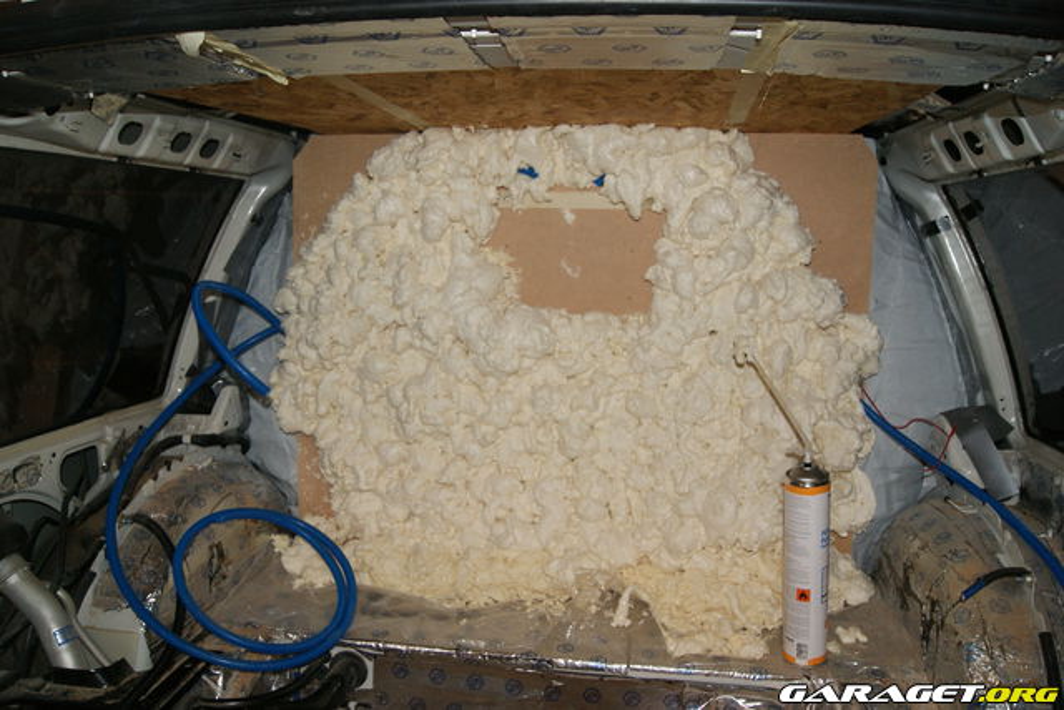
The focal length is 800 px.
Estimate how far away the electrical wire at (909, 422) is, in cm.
133.0
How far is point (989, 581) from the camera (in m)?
1.09
